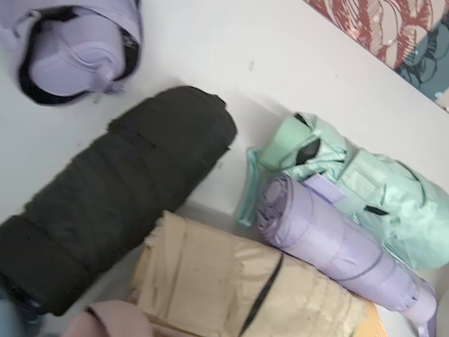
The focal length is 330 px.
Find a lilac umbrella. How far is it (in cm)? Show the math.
Pixel: (303, 226)
Endpoints: (337, 281), (369, 232)
Size in the image = sqrt((369 - 337)^2 + (281 - 232)^2) = 59 px
Actual size ≈ 4.1 cm
Depth = focal length * actual size / size in the image = 330 * 4.1 / 59 = 22.9 cm
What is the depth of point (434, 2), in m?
0.432
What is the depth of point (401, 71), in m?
0.504
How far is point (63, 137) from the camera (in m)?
0.215
